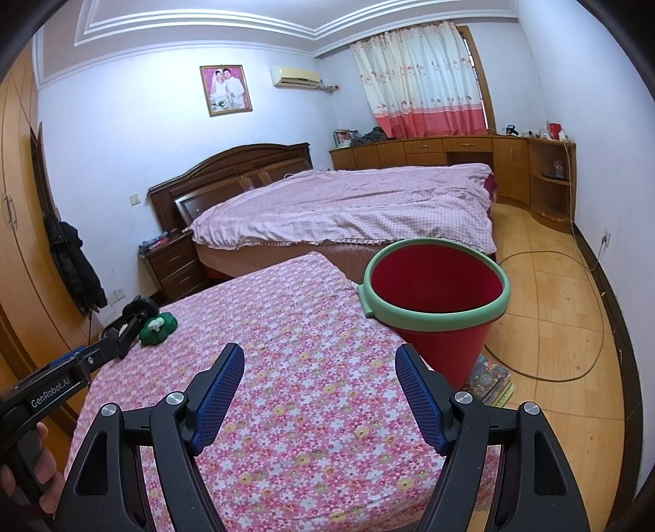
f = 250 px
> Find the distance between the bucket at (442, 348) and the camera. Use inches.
12.4 in
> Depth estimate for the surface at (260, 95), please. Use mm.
2380 mm
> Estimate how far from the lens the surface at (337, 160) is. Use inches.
136.3 in
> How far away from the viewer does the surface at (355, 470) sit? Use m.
0.174 m
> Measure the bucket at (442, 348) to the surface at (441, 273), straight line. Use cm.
20.5 cm
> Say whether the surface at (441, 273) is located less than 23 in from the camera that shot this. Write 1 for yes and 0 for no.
1
